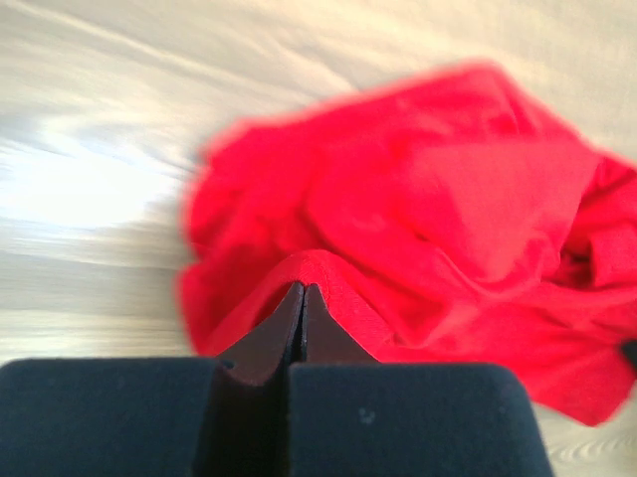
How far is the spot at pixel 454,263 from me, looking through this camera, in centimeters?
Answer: Around 24.8 cm.
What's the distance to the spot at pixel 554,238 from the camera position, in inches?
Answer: 11.4 in from the camera.
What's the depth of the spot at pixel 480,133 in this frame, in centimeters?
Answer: 26.3 cm.
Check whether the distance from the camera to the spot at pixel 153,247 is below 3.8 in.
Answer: no
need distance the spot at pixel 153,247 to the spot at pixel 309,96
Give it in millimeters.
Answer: The distance is about 128 mm.
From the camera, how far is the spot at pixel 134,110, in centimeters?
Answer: It's about 20.3 cm away.
